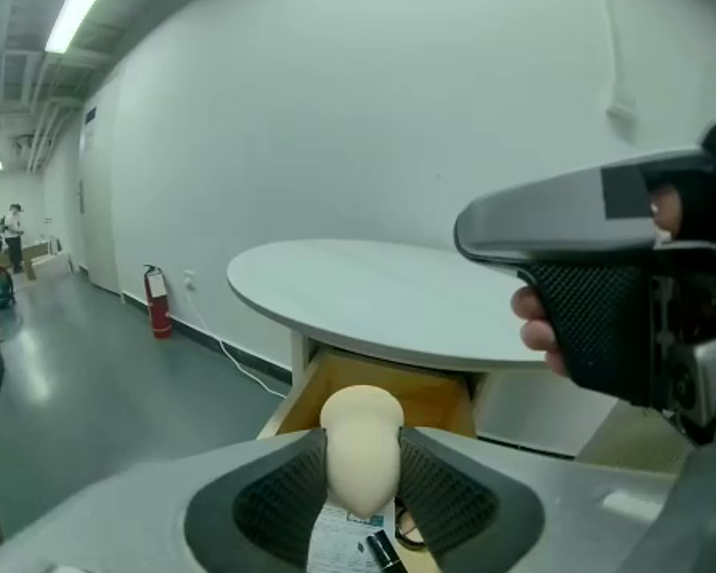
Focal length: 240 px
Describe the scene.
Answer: A gripper holds a pale, rounded object in front of an open wooden drawer beneath a white, round-edged tabletop. A second gripper device is held by a hand on the right. Behind them are a plain pale wall and a grey floor, with a fire extinguisher and a person farther back on the left.
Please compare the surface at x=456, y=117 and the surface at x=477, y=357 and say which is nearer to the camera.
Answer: The surface at x=477, y=357
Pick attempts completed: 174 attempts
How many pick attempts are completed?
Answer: 174 attempts
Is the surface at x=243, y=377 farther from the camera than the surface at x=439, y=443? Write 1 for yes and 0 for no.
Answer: 1
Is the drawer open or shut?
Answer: Open
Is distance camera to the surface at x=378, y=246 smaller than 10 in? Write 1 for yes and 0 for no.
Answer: 0
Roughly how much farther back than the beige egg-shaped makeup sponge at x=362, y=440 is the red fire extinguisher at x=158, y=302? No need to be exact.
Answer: 47 in
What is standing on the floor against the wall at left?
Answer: It is a red fire extinguisher.
